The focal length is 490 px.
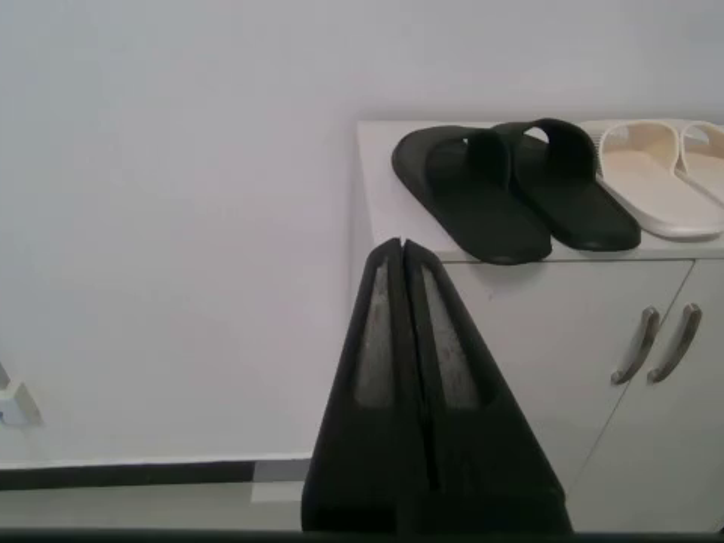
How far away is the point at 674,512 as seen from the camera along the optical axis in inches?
21.25

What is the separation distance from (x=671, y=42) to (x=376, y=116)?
0.977ft

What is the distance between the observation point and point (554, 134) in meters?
0.372

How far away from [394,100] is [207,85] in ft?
0.580

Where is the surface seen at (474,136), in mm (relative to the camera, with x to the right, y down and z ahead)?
(79, -95, 348)

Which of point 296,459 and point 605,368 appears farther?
point 296,459

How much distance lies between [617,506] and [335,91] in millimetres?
521

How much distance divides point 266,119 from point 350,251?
171 mm

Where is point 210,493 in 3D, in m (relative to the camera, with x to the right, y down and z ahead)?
(-0.246, 0.361, 0.787)

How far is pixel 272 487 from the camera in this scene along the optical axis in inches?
31.53

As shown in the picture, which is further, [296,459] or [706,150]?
[296,459]

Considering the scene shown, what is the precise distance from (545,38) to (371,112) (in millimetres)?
177

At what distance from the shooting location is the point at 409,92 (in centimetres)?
47.7

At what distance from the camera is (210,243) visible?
0.547 meters

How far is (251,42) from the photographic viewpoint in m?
0.440

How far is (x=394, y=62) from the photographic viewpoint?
1.514ft

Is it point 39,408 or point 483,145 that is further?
point 39,408

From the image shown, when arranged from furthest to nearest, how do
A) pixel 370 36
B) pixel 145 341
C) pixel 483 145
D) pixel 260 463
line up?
pixel 260 463 → pixel 145 341 → pixel 370 36 → pixel 483 145

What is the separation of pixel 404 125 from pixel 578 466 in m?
0.365

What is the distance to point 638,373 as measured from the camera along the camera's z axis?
38.7 cm

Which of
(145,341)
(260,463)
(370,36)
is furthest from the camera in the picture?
(260,463)

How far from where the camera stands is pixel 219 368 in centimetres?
65.8

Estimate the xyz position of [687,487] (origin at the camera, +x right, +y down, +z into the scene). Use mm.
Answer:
(341, 227, 507)
